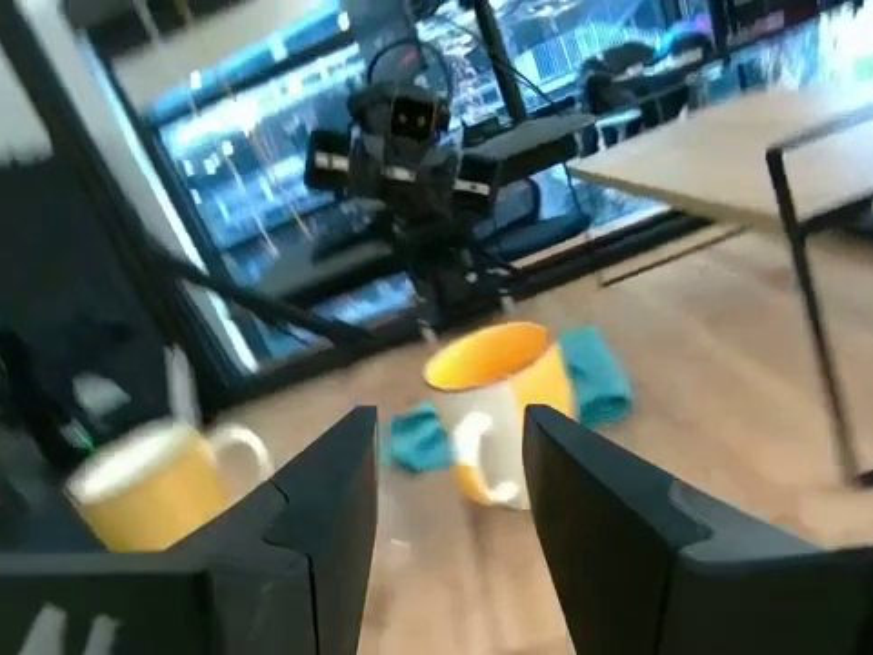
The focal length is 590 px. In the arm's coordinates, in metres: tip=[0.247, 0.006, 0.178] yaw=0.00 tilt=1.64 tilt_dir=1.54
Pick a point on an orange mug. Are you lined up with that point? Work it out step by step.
Orange mug: at (497, 404)
Where the gripper would land if lowered vertically: below the picture
Error right in the picture ≈ 0.006 m
Error up in the picture ≈ 0.214 m
Picture right, in the arm's axes = (cos(yaw), sin(yaw)) = (cos(0.00), sin(0.00)) = (1.000, 0.000)
Picture up, in the arm's axes = (-sin(yaw), cos(yaw)) = (0.000, 1.000)
Move = error right × picture right + error up × picture up = 0.006 × (1.000, 0.000) + 0.214 × (0.000, 1.000) = (0.006, 0.214) m
New position = tip + move = (0.247, 0.006) + (0.006, 0.214) = (0.253, 0.220) m
Length of the move = √(0.006² + 0.214²) = 0.214 m
Lined up (within 0.02 m)? 0.214 ≥ 0.02, so no
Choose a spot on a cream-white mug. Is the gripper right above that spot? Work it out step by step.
Cream-white mug: at (155, 483)
Where the gripper would land if lowered vertically: below the picture
Error right in the picture ≈ -0.223 m
Error up in the picture ≈ 0.245 m
Picture right, in the arm's axes = (cos(yaw), sin(yaw)) = (cos(0.00), sin(0.00)) = (1.000, 0.000)
Picture up, in the arm's axes = (-sin(yaw), cos(yaw)) = (0.000, 1.000)
Move = error right × picture right + error up × picture up = -0.223 × (1.000, 0.000) + 0.245 × (0.000, 1.000) = (-0.223, 0.245) m
New position = tip + move = (0.247, 0.006) + (-0.223, 0.245) = (0.024, 0.251) m
Length of the move = √((-0.223)² + 0.245²) = 0.331 m
Lined up (within 0.02 m)? 0.331 ≥ 0.02, so no
